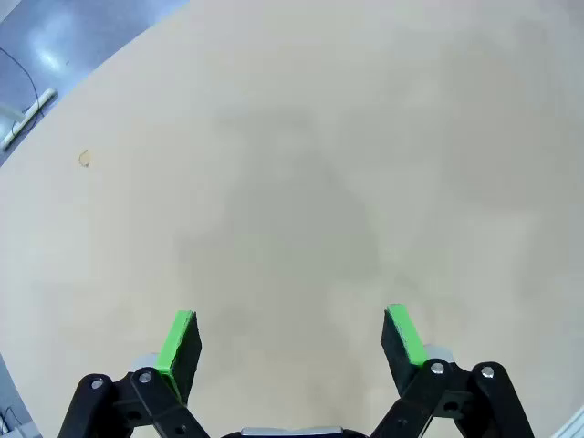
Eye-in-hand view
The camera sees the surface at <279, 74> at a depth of 0.27 metres.
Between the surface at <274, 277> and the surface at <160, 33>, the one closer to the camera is the surface at <274, 277>.
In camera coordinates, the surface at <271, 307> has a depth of 0.25 metres.
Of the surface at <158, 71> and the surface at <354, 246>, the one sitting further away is the surface at <158, 71>.
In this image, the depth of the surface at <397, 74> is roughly 0.26 metres.
